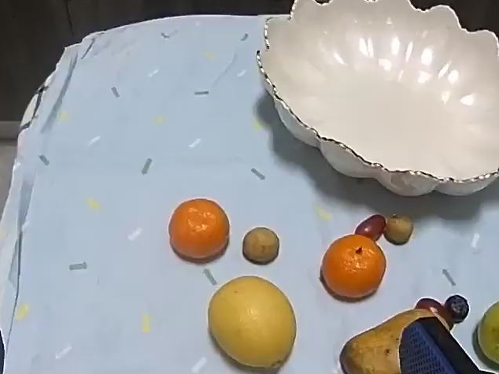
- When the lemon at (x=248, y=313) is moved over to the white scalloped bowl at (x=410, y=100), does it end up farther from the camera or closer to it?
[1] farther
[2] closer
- [1]
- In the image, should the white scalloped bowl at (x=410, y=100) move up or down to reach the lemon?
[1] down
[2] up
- [1]
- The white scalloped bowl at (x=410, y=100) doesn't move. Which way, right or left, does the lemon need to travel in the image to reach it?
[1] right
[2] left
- [1]
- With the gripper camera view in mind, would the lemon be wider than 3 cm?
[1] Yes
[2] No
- [1]
